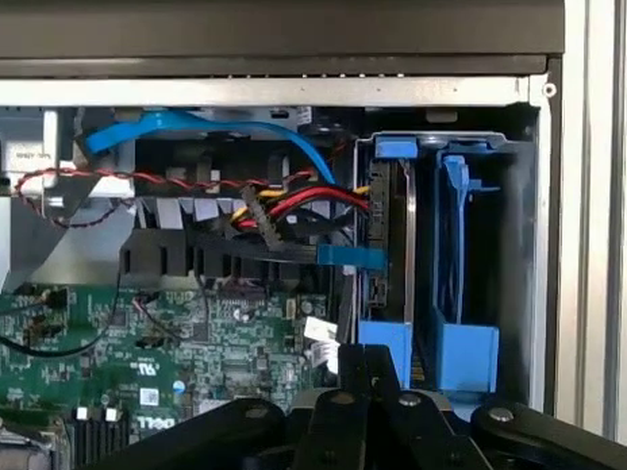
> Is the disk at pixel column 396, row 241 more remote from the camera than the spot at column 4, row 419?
No
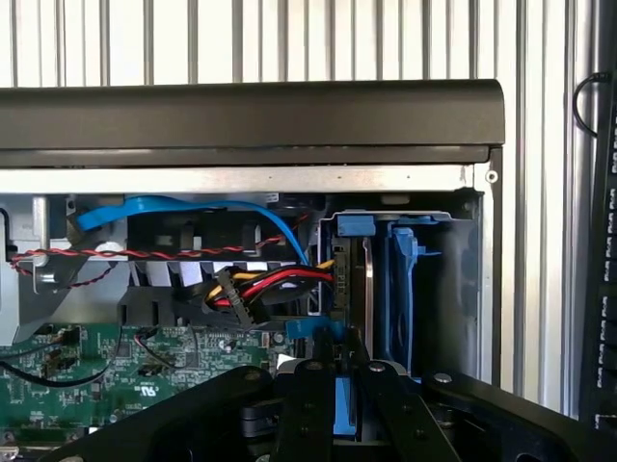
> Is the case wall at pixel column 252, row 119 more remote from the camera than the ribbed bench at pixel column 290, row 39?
No
